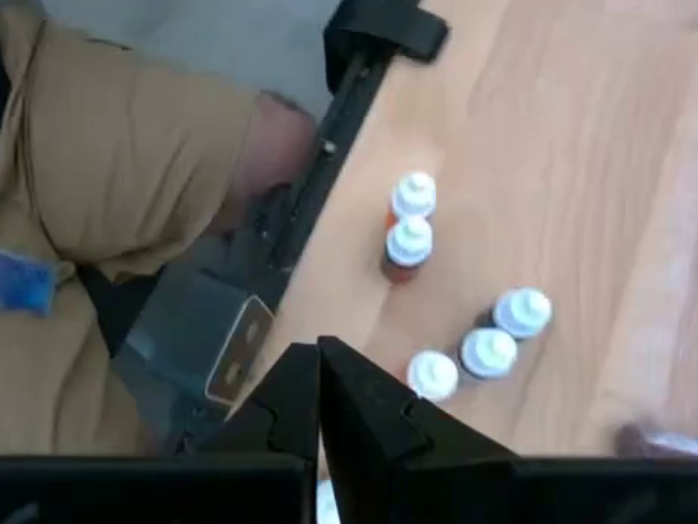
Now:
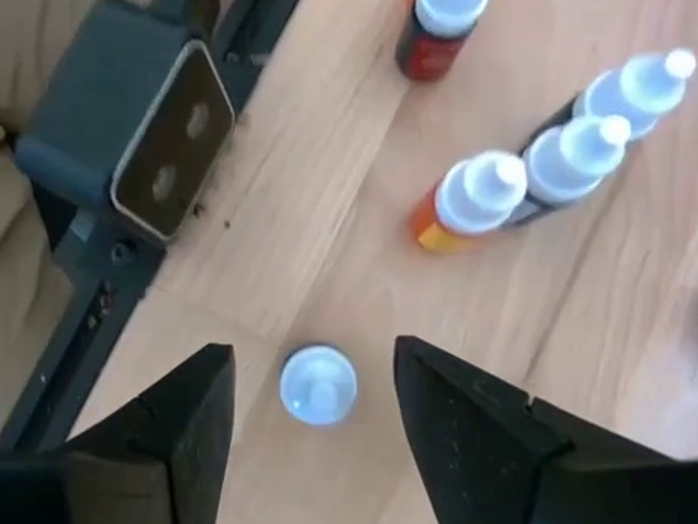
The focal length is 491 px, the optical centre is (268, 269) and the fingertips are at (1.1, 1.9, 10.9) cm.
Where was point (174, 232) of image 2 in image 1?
[236, 397]
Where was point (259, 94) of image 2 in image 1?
[289, 294]
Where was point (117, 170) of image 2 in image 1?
[209, 376]
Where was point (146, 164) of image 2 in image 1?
[224, 368]
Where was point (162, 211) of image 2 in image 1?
[231, 388]
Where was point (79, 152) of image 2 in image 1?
[187, 366]
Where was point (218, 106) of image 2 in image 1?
[264, 319]
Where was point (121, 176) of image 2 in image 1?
[211, 379]
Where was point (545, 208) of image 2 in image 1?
[481, 379]
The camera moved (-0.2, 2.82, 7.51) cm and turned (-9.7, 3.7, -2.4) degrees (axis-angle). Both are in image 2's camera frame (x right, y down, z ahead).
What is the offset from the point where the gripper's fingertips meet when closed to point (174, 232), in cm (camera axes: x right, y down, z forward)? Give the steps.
Same point in image 1: (236, 397)
Lens distortion: small
With the camera's turn undone = (236, 397) rotated by (9.7, -3.7, 2.4) degrees = (202, 310)
Disparity in y = 310 − 232 = 78 px
Pixels from centre = 310 − 269 = 41 px
Depth = (focal length × move down − pixels from centre × move ahead) ÷ disparity = (491 × 2.82 − 41 × 7.51) ÷ 78 = (1384.62 − 307.91) ÷ 78 = 1076.71 ÷ 78 = 13.8 cm
Right of the camera = (x − centre x) × depth ÷ focal length = (174 − 268) × 13.8 ÷ 491 = -2.6 cm
Down from the camera = (y − centre y) × depth ÷ focal length = (232 − 269) × 13.8 ÷ 491 = -1.0 cm
Offset = (right, down, depth) − fingertips = (-2.6, -1.0, 13.8) − (1.1, 1.9, 10.9) = (-3.7, -2.9, 2.9) cm
Between the fingers? no
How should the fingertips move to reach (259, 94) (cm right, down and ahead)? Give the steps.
Same point in image 1: (289, 294)
Lens distortion: small
With the camera's turn undone = (289, 294) rotated by (9.7, -3.7, 2.4) degrees = (258, 211)
Disparity in y = 211 − 94 = 117 px
Pixels from centre = 211 − 269 = -58 px
Depth = (focal length × move down − pixels from centre × move ahead) ÷ disparity = (491 × 2.82 − (-58) × 7.51) ÷ 117 = (1384.62 − (-435.58)) ÷ 117 = 1820.2 ÷ 117 = 15.6 cm
Right of the camera = (x − centre x) × depth ÷ focal length = (259 − 268) × 15.6 ÷ 491 = -0.3 cm
Down from the camera = (y − centre y) × depth ÷ focal length = (94 − 269) × 15.6 ÷ 491 = -5.6 cm
Offset = (right, down, depth) − fingertips = (-0.3, -5.6, 15.6) − (1.1, 1.9, 10.9) = (-1.4, -7.5, 4.7) cm
Between the fingers? no
